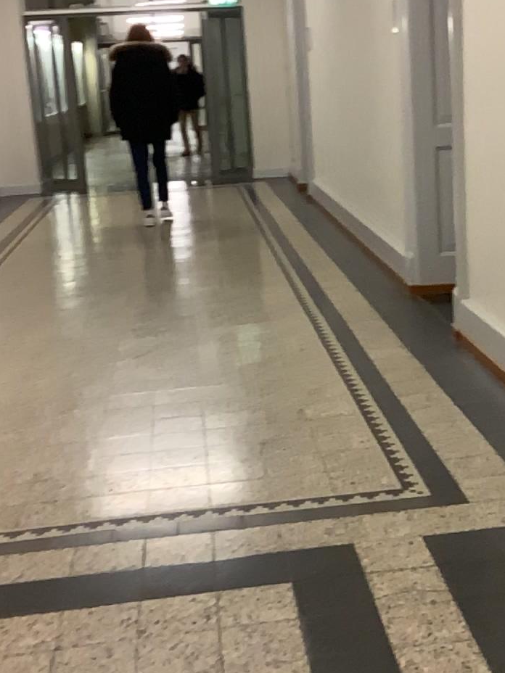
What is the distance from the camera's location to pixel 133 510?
3.73 metres

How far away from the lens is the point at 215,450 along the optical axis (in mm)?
4216

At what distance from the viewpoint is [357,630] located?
9.36 ft

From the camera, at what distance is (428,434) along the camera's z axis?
165 inches

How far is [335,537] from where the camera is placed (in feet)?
11.1

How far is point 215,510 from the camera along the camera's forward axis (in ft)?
12.0
